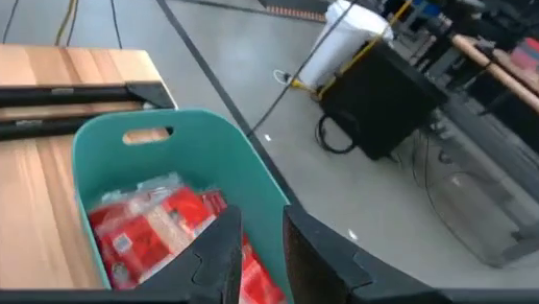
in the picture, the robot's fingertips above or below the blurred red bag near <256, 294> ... Above.
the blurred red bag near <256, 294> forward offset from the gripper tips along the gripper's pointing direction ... 162 millimeters.
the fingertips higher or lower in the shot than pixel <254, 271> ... Higher.
